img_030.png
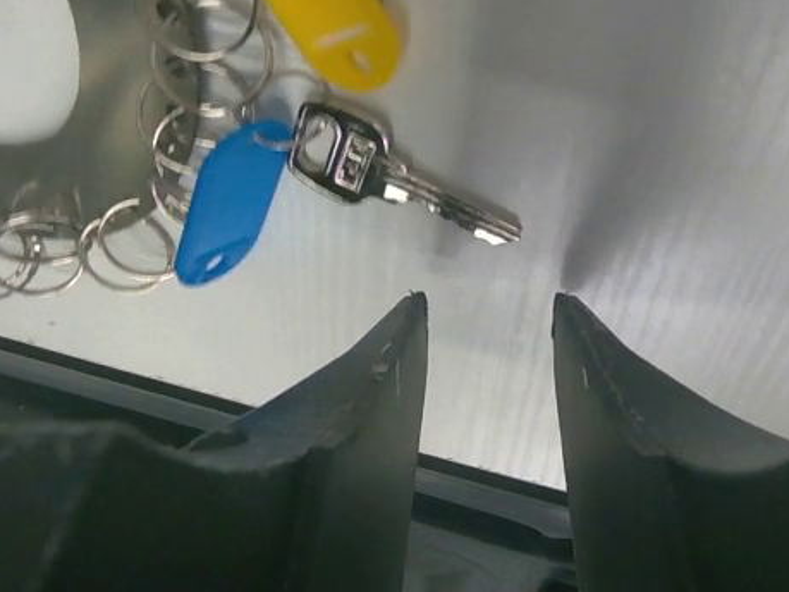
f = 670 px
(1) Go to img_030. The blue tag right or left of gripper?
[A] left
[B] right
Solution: A
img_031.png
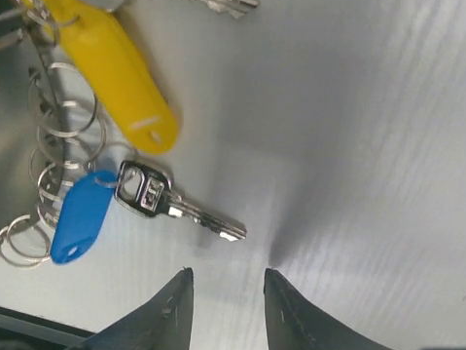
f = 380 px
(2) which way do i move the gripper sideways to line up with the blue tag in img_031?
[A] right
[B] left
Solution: B
